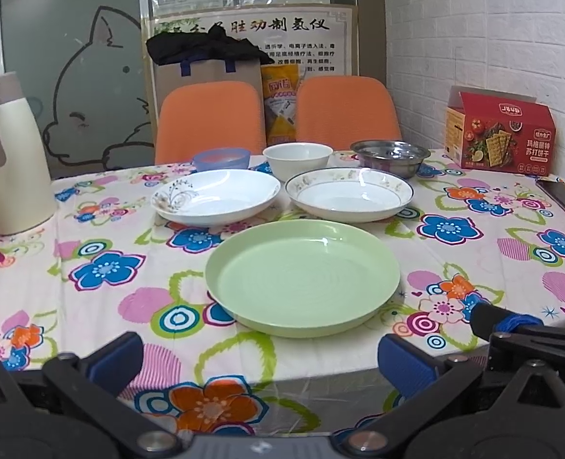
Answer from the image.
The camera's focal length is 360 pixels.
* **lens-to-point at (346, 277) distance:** 33 cm.
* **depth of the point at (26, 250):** 40 cm.
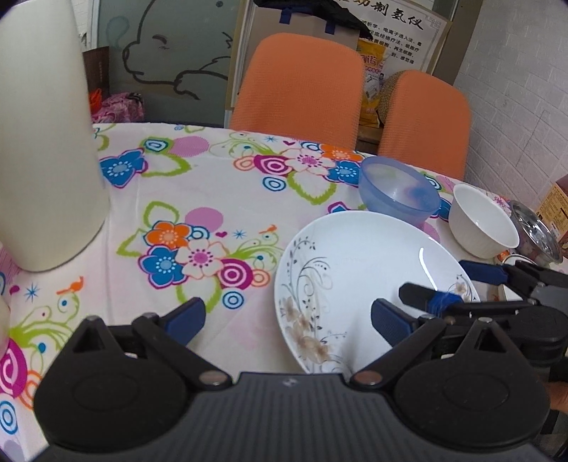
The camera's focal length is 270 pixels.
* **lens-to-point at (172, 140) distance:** 31 cm.
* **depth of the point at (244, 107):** 68 cm.
